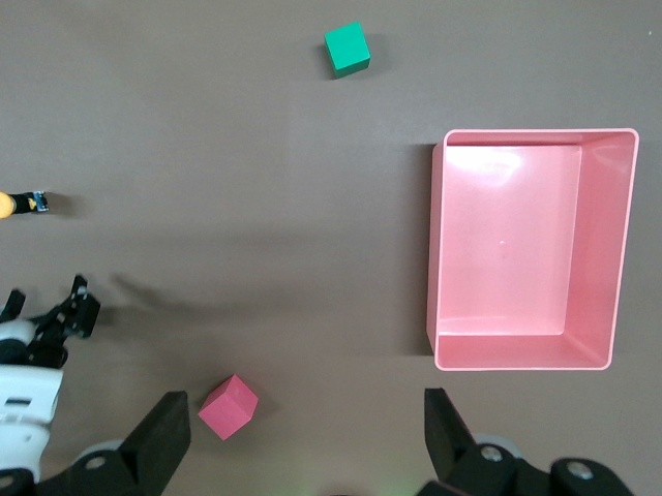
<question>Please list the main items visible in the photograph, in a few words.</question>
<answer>Pink bin, green cube, pink cube, black-and-white robot arm, black gripper fingers, small yellow-and-black object</answer>
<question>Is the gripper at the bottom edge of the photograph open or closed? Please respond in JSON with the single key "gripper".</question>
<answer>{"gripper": "open"}</answer>
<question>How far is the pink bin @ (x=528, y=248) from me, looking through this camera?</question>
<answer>62.1 centimeters</answer>
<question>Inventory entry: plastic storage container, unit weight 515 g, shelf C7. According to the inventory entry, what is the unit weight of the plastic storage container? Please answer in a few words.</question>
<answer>515 g</answer>
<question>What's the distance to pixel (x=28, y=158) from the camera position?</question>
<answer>60.9 centimeters</answer>
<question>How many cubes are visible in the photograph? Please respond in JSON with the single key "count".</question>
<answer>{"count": 2}</answer>
